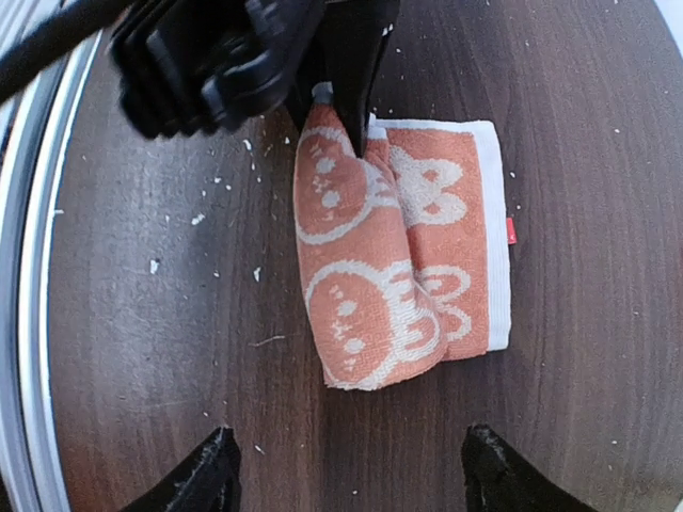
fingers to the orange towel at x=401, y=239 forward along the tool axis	66 mm
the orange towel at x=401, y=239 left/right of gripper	right
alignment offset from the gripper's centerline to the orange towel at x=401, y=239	19 mm to the right, 37 mm up
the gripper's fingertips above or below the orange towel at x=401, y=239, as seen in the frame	below
